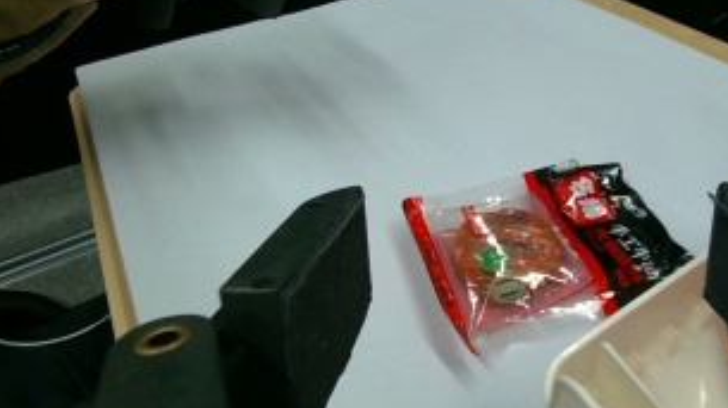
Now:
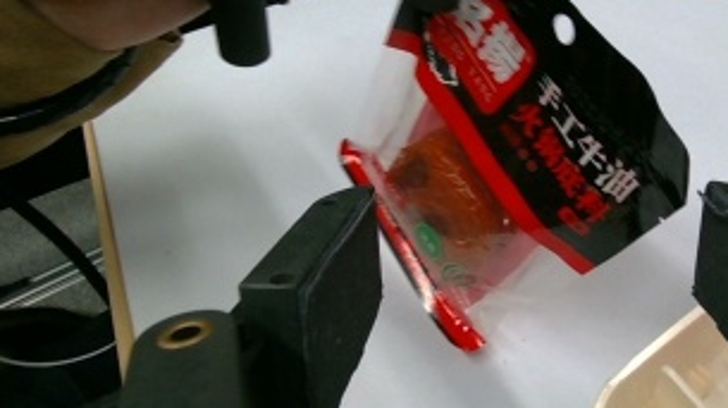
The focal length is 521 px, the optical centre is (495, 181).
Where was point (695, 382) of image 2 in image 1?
[631, 365]
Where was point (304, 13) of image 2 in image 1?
[297, 30]
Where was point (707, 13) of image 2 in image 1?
[663, 60]
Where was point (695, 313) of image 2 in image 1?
[632, 305]
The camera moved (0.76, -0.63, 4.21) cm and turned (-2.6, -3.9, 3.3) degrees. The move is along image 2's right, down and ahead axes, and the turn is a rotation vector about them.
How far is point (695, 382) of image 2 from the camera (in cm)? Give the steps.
In image 1: (631, 365)
Lens distortion: small
Corrected for the turn = (631, 365) rotated by (2.6, 3.9, -3.3) degrees = (677, 333)
Shift in y = 333 - 382 = -49 px
Pixels from centre = 333 - 181 = 152 px
Depth = (focal length * move down - pixels from centre * move ahead) / shift = (521 * (-0.63) - 152 * 4.21) / (-49) = (-328.23 - 639.92) / (-49) = -968.15 / (-49) = 19.8 cm
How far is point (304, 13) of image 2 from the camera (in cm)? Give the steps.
In image 1: (297, 30)
Lens distortion: small
Corrected for the turn = (297, 30) rotated by (2.6, 3.9, -3.3) degrees = (325, 19)
Shift in x = 325 - 304 = 21 px
Pixels from centre = 325 - 495 = -170 px
Depth = (focal length * move right - pixels from centre * move ahead) / shift = (521 * 0.76 - (-170) * 4.21) / 21 = (395.96 - (-715.7)) / 21 = 1111.66 / 21 = 52.9 cm
